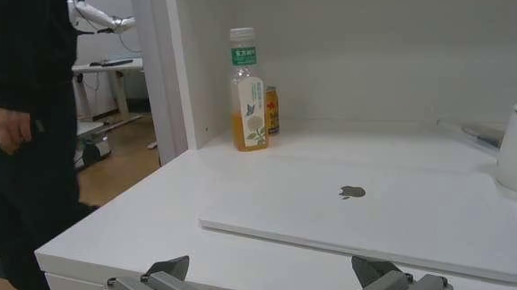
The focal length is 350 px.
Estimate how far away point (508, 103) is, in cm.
66.6
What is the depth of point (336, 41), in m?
0.72
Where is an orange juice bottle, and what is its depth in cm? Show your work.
Pixel: (248, 101)
Edge pixels: (241, 29), (251, 149)
Size in pixels = sqrt((251 - 241)^2 + (149 - 29)^2) = 120 px
True size: about 19.8 cm
Depth = focal length * true size / size in pixels = 350 * 19.8 / 120 = 57.8 cm
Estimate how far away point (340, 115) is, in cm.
78.2
